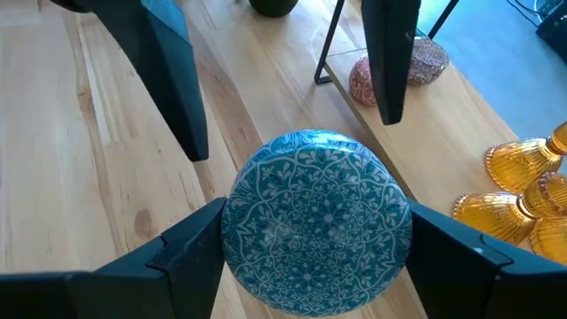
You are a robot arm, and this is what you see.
[INFO] nearer item, pixel x=312, y=191 vs pixel x=259, y=50: Pixel x=312, y=191.
[INFO] pixel x=128, y=83 camera depth: 14.9 inches.
[INFO] pixel x=484, y=83 vs pixel x=465, y=203 nearer: Pixel x=465, y=203.
[INFO] far object pixel x=478, y=299 vs pixel x=19, y=304: Pixel x=478, y=299.
[INFO] true distance pixel x=128, y=83 to pixel x=19, y=304: 16.0 inches.
